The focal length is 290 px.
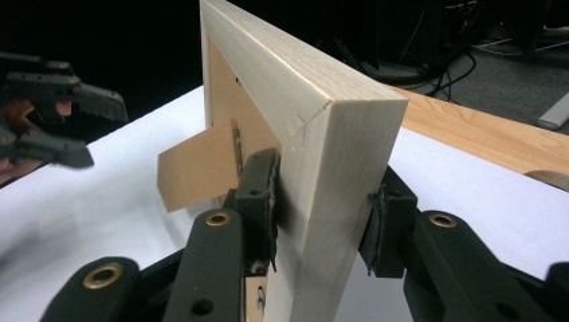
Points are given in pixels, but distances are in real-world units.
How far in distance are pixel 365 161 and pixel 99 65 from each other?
85.3 cm

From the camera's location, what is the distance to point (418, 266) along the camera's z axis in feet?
0.227

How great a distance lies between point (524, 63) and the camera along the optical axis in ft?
4.693

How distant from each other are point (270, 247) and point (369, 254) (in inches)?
1.13

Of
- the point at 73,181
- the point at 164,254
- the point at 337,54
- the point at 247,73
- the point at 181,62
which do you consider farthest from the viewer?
the point at 337,54

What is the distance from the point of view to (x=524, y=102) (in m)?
1.241

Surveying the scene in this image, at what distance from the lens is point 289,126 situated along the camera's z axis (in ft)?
0.281

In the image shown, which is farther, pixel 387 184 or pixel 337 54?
pixel 337 54

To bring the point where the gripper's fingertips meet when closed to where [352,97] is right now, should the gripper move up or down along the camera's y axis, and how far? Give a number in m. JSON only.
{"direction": "up", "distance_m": 0.021}

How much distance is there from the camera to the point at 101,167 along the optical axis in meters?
0.448

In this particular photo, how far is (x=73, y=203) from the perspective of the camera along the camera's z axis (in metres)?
0.396

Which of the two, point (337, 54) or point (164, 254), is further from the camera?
point (337, 54)

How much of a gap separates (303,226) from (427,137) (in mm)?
300

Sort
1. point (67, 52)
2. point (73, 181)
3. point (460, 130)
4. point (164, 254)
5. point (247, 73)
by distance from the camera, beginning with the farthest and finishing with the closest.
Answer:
1. point (67, 52)
2. point (73, 181)
3. point (460, 130)
4. point (164, 254)
5. point (247, 73)

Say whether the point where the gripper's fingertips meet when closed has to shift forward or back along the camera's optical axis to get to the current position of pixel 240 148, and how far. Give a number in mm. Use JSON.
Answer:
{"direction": "forward", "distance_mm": 66}

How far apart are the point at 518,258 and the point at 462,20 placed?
1.664 m

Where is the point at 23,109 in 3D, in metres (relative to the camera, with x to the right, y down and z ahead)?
(-0.210, -0.041, 0.233)

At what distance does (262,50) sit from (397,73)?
63.47 inches

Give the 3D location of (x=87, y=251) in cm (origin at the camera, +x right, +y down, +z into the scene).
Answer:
(-22.0, 10.2, 32.5)

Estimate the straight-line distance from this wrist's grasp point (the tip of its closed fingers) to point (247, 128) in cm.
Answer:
6.0

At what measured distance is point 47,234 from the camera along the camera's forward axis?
0.362 meters

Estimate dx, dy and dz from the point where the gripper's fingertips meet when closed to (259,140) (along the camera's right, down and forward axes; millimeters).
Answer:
(-20, -16, 17)

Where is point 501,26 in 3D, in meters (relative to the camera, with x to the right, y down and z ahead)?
(1.232, -0.763, 1.642)

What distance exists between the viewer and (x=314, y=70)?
8.4 cm

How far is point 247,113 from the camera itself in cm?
15.6

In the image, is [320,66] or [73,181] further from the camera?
[73,181]

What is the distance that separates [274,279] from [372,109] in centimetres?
7.8
